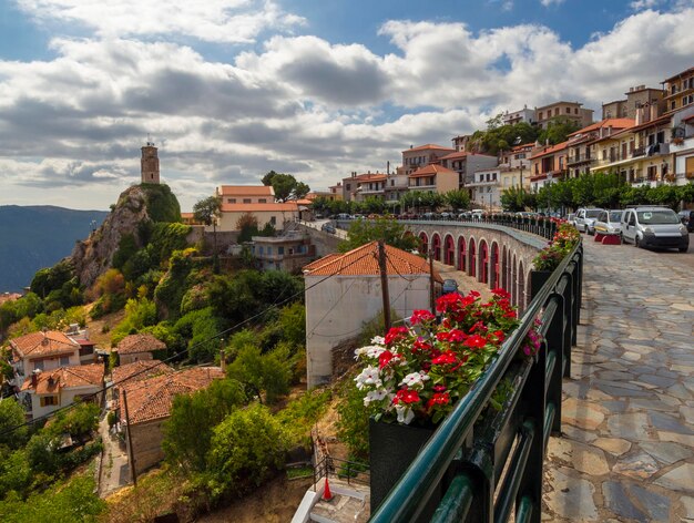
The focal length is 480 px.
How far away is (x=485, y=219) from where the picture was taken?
3772cm

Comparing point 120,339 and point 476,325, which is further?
point 120,339

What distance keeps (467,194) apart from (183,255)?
37896 millimetres

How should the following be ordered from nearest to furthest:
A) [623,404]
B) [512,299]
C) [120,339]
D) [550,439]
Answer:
[550,439] → [623,404] → [512,299] → [120,339]

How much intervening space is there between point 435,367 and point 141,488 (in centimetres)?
2441

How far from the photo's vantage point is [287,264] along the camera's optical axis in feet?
191

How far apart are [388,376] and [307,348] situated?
82.2 feet

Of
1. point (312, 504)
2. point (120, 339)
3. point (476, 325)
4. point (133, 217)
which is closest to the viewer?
point (476, 325)

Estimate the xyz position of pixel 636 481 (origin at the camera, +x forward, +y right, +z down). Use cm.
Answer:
(303, 181, 138)

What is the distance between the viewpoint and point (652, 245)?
17.5 meters

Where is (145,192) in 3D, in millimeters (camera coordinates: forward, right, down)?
(75188, -31226, -10753)

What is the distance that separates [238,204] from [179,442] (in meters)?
56.9

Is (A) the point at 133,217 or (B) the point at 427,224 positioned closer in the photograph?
(B) the point at 427,224

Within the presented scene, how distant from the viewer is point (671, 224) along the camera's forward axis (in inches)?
701

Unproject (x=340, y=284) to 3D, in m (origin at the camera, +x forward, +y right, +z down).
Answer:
(25.48, -0.32, 1.20)

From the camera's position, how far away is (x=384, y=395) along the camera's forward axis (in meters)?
2.46

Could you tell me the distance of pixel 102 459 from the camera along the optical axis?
28.8 m

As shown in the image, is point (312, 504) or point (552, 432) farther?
point (312, 504)

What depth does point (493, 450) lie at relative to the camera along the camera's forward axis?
4.82 ft

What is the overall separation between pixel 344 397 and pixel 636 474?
59.7 feet

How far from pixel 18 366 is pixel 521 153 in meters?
69.3

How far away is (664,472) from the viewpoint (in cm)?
312

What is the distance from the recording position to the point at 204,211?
229ft
